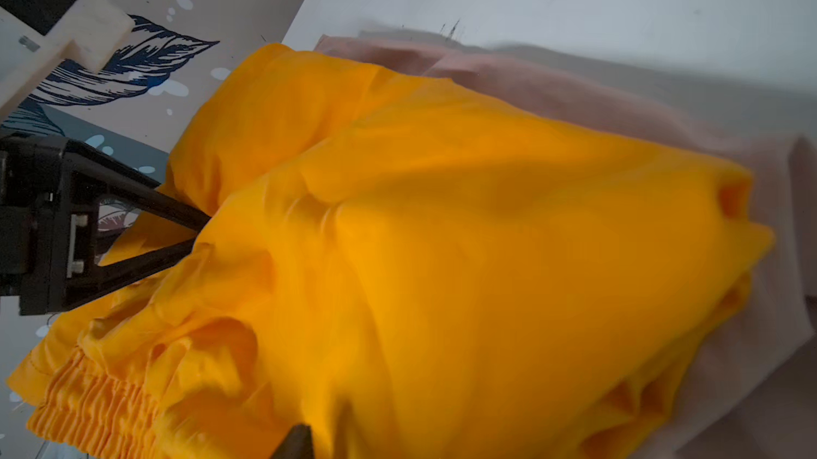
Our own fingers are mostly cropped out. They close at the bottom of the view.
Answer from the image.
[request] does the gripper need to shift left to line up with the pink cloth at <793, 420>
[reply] No.
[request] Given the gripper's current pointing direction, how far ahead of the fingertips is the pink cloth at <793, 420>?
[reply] About 0.6 cm.
